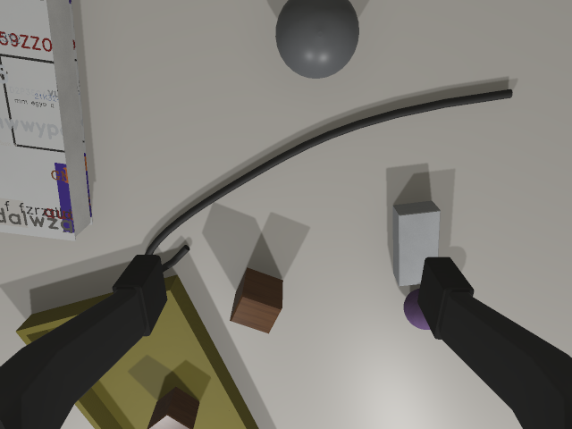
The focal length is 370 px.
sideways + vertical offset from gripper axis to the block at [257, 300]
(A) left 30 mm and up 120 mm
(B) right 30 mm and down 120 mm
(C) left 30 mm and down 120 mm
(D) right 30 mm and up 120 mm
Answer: C
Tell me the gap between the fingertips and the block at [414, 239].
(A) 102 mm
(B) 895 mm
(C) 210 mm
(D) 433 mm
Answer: C
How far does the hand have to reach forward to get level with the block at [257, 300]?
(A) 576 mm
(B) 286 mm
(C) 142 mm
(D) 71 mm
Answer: C
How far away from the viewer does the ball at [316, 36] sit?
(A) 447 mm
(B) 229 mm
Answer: B
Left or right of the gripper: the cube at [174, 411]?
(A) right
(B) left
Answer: B
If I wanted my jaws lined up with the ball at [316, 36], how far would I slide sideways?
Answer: right 14 mm
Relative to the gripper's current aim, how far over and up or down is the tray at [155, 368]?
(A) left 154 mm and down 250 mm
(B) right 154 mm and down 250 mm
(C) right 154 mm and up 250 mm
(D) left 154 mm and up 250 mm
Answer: A
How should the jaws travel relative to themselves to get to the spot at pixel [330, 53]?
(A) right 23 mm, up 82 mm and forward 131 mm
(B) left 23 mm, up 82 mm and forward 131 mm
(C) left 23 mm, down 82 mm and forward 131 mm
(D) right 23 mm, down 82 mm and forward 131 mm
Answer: A
